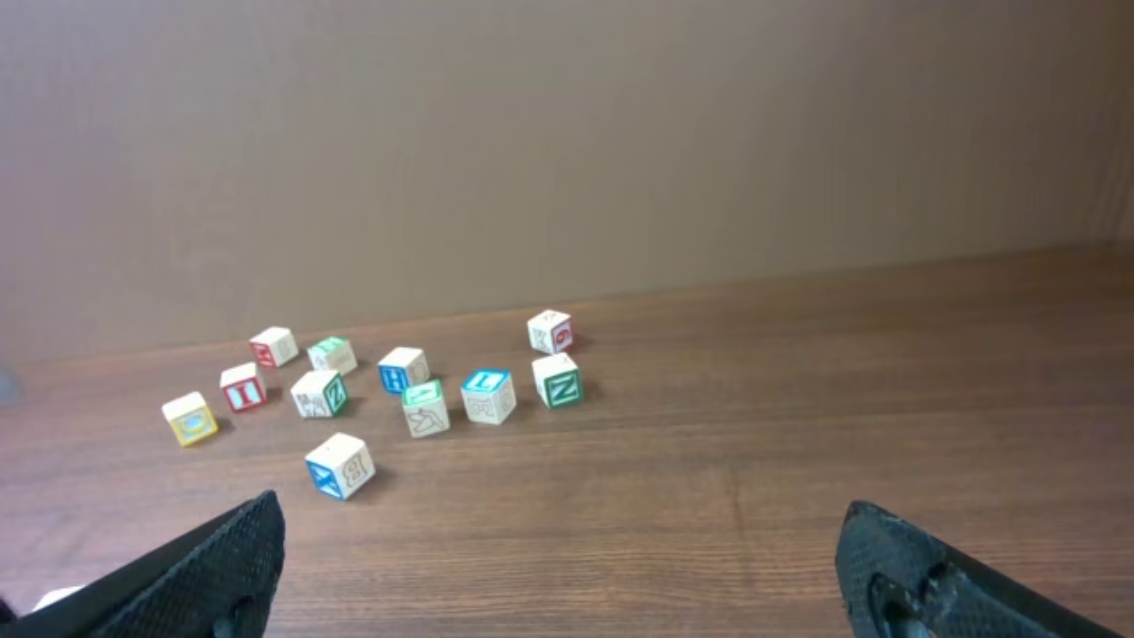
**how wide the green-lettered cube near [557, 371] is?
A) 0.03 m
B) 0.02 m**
A)

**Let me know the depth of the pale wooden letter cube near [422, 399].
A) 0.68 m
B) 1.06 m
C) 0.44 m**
C)

